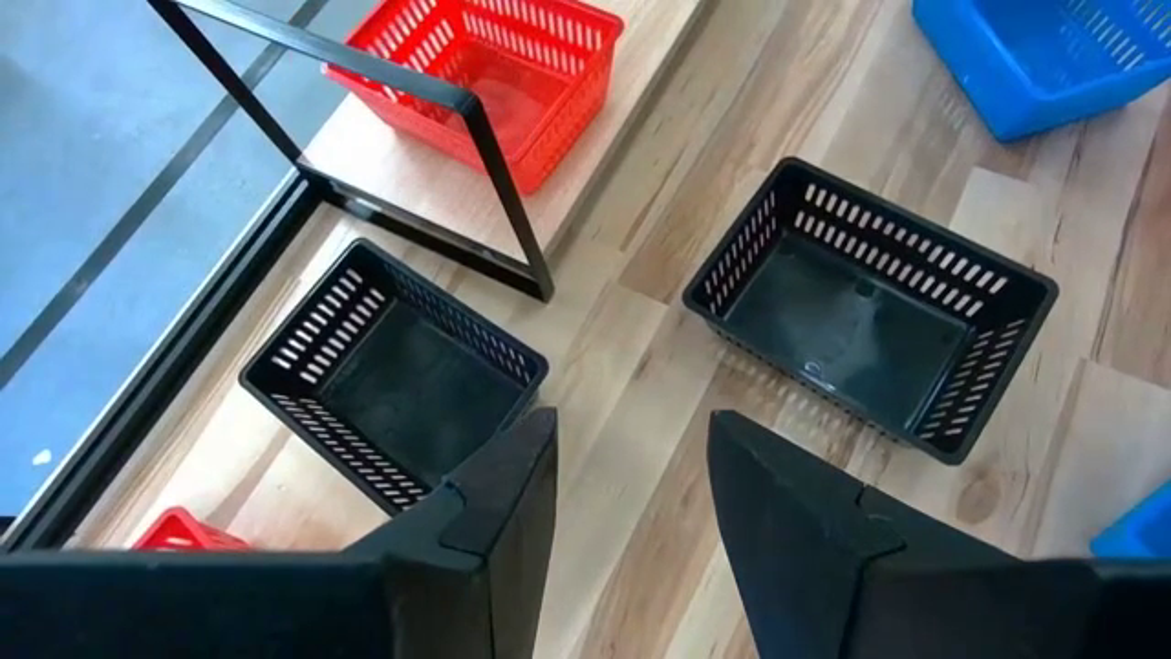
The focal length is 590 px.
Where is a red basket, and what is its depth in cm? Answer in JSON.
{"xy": [522, 52], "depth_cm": 41.6}
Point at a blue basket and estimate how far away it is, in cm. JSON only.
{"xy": [1054, 61], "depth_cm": 40.9}
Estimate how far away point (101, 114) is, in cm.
193.7
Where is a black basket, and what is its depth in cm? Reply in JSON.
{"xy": [891, 313], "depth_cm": 36.1}
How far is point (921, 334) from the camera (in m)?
0.35
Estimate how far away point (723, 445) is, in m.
0.10
